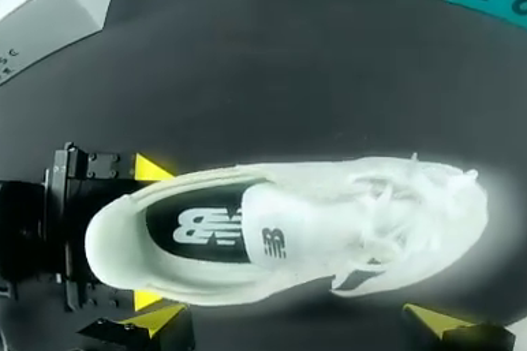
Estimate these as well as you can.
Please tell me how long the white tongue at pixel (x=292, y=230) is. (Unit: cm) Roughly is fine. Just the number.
7

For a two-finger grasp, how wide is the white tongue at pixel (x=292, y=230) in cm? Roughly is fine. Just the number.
4

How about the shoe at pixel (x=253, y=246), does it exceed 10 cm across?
no

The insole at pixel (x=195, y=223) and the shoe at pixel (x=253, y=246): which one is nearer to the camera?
shoe

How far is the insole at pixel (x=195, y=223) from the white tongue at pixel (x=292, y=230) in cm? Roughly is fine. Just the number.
7

